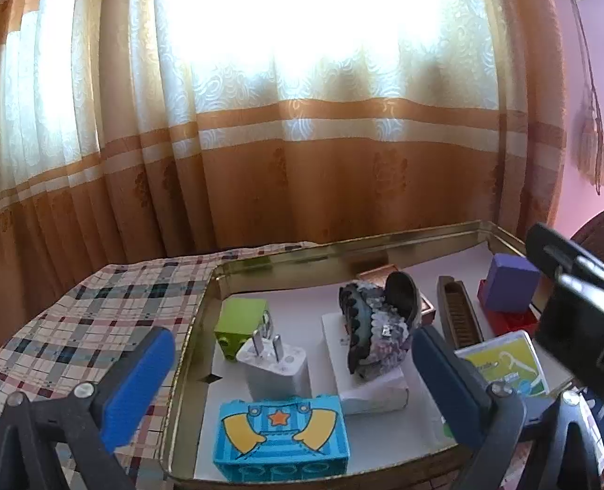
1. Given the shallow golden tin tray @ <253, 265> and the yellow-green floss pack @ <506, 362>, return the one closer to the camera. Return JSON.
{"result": "yellow-green floss pack"}
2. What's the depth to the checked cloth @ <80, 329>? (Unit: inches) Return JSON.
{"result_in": 9.4}
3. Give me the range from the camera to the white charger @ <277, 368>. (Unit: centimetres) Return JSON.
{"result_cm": 13.9}
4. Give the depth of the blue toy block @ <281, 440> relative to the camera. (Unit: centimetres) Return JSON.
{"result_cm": 11.3}
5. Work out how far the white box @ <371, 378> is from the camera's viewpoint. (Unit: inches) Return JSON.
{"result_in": 5.8}
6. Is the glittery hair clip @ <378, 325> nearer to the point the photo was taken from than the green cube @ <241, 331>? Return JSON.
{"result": true}
